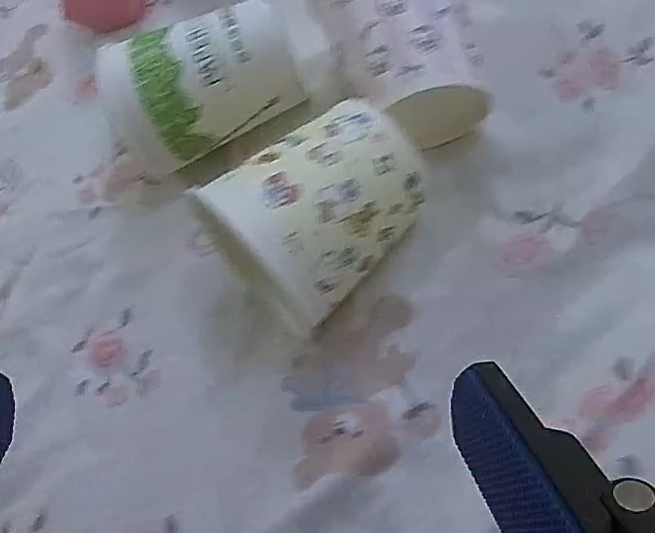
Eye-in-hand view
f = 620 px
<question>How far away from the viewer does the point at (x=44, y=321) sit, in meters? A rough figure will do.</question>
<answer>Roughly 0.29 m.</answer>
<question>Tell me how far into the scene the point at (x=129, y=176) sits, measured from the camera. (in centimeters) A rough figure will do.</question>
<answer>Roughly 31 cm.</answer>
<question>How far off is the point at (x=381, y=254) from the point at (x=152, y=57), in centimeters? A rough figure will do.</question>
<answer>Roughly 13 cm.</answer>
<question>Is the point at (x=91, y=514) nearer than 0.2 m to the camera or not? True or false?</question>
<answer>False.</answer>
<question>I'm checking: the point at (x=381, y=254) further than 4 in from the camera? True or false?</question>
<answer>True.</answer>
